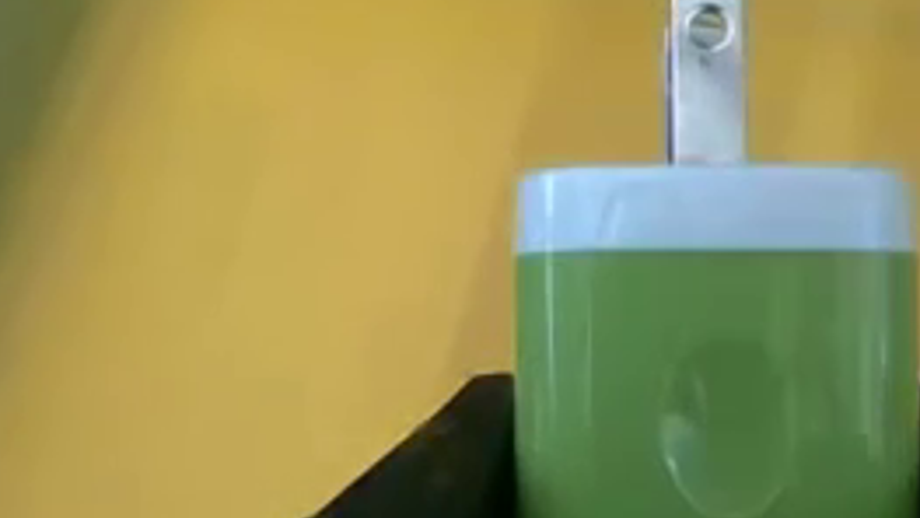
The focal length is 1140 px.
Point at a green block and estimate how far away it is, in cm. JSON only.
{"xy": [715, 278], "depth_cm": 7.7}
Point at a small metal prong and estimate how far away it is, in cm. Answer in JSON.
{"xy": [708, 124], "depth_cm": 9.0}
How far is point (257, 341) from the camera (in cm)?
19.6
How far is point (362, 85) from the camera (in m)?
0.21
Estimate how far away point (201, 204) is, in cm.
20.7
